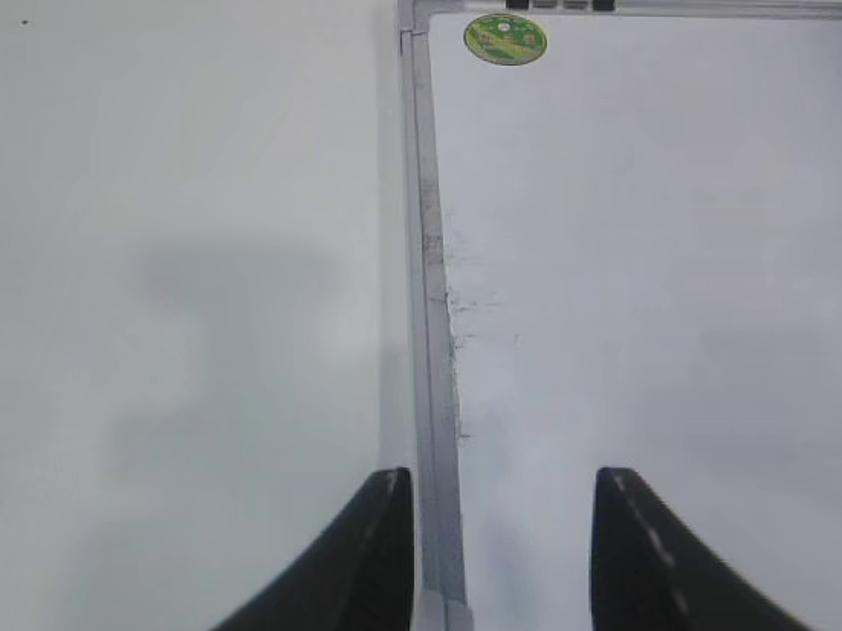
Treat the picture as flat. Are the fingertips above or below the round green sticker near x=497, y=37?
below
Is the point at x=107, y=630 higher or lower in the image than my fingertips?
lower
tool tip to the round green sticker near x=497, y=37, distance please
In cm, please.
44.4 centimetres
